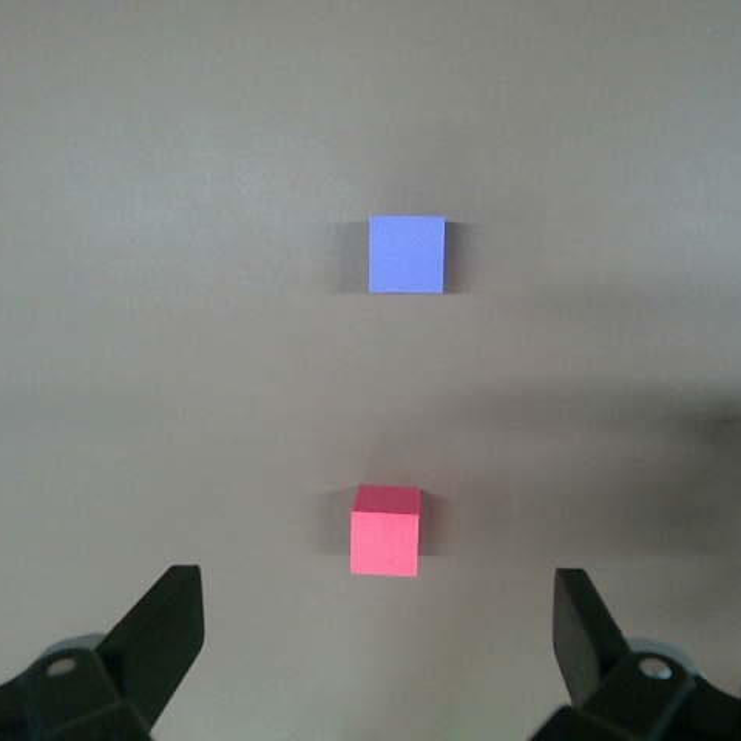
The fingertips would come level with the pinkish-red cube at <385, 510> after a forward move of 371 mm.
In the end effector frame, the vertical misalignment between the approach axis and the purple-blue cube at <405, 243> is 141 mm up.
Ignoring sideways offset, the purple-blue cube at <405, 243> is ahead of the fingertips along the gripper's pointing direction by 329 mm.
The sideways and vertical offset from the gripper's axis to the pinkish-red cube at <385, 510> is 18 mm left and 91 mm down.
